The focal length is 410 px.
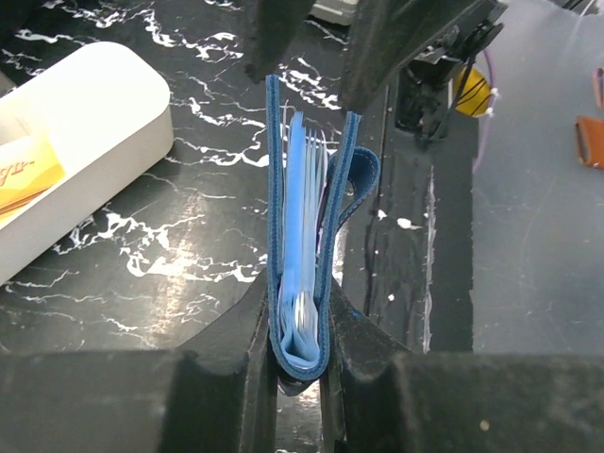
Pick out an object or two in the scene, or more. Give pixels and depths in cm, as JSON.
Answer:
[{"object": "white tray", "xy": [100, 123], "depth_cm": 44.5}, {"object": "navy card holder", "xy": [312, 236], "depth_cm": 9.6}]

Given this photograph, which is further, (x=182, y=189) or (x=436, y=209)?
(x=436, y=209)

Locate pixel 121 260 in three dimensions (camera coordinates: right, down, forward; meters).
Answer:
(-0.178, 0.034, 0.401)

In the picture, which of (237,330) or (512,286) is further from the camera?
(512,286)

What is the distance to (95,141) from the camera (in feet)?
1.443

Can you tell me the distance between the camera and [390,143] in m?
0.513

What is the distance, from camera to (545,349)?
1.479ft

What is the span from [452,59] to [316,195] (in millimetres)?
464

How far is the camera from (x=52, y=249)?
0.392 metres

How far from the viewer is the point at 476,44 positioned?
1.489 ft

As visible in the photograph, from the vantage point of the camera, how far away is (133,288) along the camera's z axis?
394 millimetres

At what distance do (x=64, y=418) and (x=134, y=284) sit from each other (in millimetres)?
395

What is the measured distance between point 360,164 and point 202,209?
31.4cm

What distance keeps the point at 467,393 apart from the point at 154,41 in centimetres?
56.3

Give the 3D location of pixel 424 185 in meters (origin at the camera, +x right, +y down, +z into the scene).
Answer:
(0.150, -0.050, 0.500)

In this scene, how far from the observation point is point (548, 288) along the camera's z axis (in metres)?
0.480

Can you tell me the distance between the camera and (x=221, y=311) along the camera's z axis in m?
0.402

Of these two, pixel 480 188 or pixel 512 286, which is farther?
pixel 480 188
